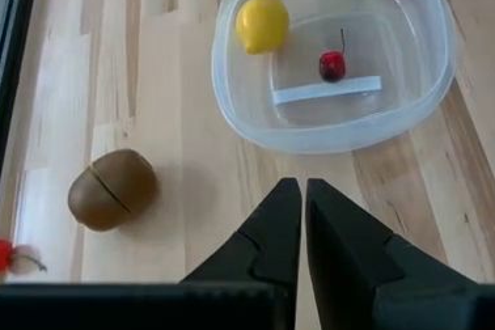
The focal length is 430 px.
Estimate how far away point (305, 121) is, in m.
0.34
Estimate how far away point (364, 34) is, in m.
0.36
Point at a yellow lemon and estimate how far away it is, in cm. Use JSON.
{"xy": [262, 20], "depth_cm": 33.9}
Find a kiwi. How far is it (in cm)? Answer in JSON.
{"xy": [114, 187], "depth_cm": 29.9}
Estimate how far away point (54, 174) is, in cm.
37.8
